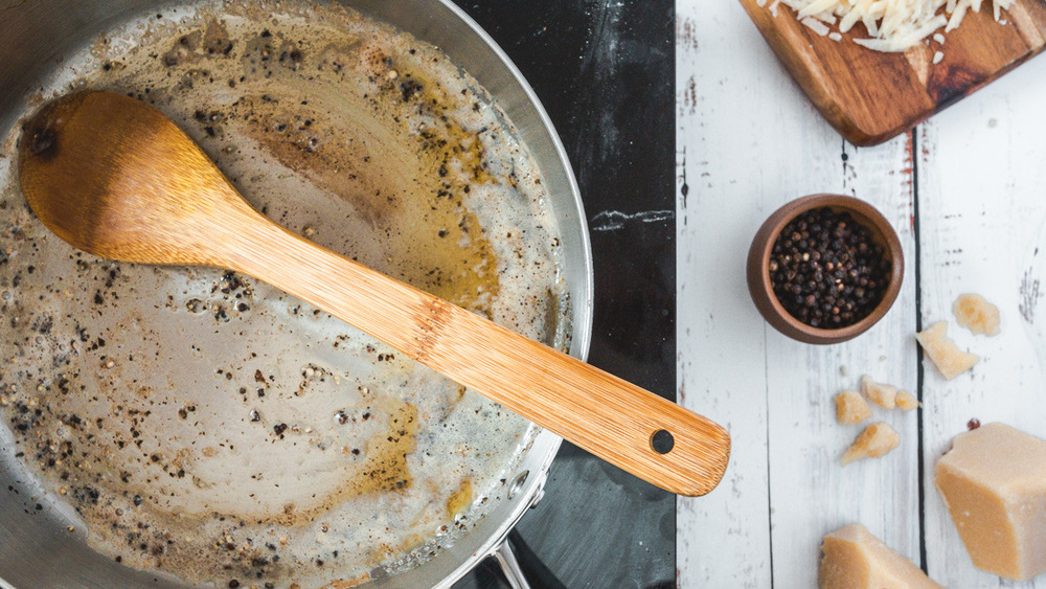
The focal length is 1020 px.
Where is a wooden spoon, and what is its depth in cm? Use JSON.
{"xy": [207, 222], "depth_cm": 41.4}
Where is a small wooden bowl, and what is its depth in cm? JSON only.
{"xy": [769, 241], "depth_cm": 44.5}
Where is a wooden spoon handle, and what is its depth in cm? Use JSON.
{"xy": [498, 362], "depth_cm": 36.9}
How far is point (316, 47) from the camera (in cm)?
46.1
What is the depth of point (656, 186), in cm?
46.1
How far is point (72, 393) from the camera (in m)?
0.459
